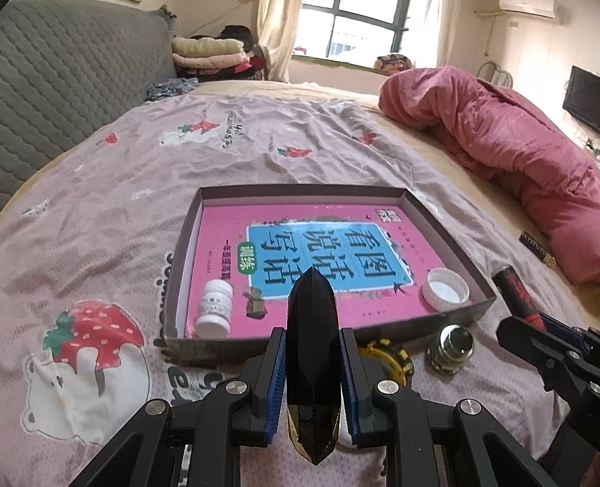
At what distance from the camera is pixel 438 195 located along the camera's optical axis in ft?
1.509

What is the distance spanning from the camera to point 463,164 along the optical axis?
2.345 feet

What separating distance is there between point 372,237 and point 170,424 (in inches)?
11.87

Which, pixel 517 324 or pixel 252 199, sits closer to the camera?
pixel 517 324

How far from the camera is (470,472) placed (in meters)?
0.037

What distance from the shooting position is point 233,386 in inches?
3.01

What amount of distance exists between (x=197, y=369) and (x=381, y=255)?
224 mm

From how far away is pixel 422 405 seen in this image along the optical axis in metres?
0.063

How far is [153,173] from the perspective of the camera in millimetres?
408

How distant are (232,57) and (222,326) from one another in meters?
1.878

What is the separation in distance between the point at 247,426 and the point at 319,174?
44.2 centimetres

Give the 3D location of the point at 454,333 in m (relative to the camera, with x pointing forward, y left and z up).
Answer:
(0.195, -0.132, -0.075)

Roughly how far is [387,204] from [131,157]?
1.609ft

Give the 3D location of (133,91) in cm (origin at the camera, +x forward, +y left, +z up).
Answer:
(88.9, 74.1, 68.7)

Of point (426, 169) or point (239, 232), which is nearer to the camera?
point (239, 232)

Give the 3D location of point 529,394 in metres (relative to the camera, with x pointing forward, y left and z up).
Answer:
(0.161, -0.225, -0.143)

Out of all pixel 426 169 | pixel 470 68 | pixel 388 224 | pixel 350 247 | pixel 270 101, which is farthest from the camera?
pixel 470 68

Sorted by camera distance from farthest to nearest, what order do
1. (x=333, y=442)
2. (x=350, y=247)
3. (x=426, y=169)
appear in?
1. (x=426, y=169)
2. (x=350, y=247)
3. (x=333, y=442)

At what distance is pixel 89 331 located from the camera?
17.3cm

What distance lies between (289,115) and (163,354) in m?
0.704

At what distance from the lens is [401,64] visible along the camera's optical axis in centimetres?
238.2

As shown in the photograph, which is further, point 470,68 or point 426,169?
point 470,68

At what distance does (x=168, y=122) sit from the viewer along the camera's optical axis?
2.056 feet
